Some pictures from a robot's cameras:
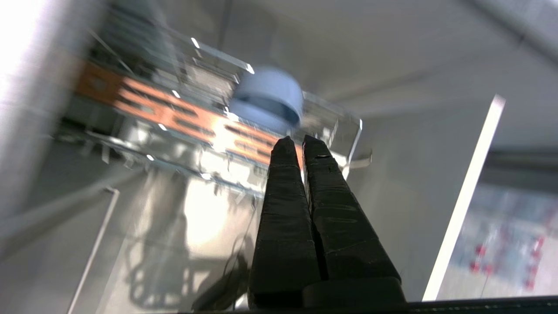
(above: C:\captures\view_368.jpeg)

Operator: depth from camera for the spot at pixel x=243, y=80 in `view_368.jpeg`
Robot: 425 mm
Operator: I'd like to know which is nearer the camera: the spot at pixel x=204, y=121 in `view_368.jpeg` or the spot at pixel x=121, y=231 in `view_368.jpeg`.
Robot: the spot at pixel x=204, y=121 in `view_368.jpeg`
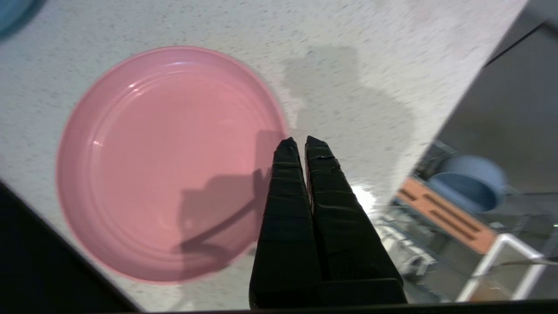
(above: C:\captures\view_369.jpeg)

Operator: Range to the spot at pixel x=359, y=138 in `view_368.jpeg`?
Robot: 531 mm
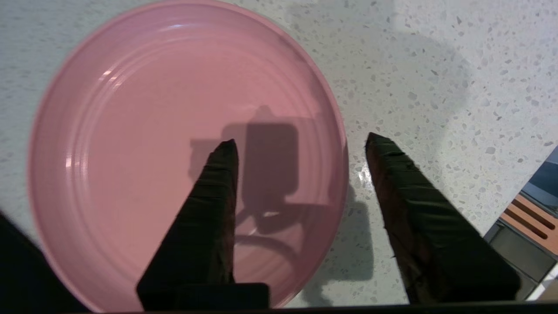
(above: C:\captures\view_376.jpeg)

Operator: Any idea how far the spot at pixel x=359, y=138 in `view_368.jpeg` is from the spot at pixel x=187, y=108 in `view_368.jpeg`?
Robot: 310 mm
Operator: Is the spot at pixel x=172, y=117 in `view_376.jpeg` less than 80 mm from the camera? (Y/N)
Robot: N
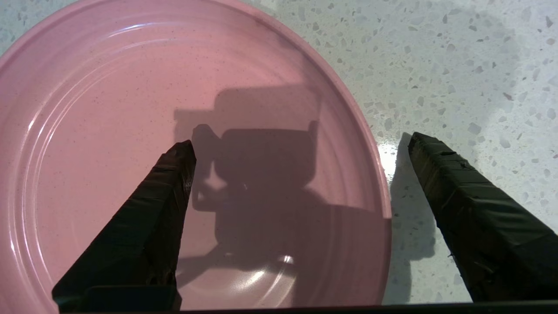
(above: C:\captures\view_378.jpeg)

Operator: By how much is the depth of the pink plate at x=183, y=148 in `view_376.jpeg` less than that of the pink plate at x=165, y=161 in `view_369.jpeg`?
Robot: 73 mm
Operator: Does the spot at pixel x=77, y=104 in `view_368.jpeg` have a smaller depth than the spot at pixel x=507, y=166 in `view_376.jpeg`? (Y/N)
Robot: N
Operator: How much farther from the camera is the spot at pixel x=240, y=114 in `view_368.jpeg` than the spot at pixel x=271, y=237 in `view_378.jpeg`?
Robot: 327 mm
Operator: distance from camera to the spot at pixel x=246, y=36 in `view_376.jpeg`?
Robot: 176 mm
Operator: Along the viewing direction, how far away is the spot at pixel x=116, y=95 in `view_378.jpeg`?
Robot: 143 mm
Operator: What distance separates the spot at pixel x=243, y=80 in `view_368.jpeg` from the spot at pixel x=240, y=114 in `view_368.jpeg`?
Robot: 59 mm
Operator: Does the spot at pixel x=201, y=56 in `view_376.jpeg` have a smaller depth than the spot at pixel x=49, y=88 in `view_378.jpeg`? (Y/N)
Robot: N
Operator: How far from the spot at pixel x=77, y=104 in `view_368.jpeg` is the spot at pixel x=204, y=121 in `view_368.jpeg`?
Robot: 183 mm
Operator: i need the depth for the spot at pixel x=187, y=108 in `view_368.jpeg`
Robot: 438 mm
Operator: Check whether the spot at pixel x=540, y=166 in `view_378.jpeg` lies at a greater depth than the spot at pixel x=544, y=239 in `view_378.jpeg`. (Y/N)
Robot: Y
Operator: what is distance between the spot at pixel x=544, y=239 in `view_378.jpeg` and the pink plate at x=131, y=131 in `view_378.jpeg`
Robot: 162 mm
